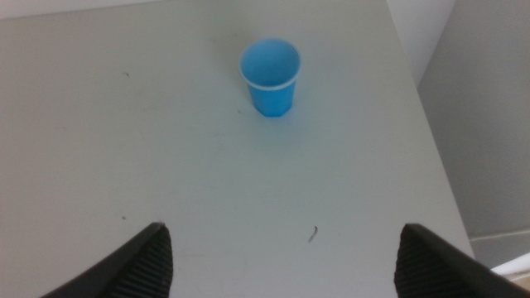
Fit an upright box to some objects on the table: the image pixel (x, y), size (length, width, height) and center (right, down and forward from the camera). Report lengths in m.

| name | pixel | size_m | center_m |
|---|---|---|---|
| blue plastic cup | [270, 68] | [0.071, 0.065, 0.078] | [0.006, -0.077, 0.448] |

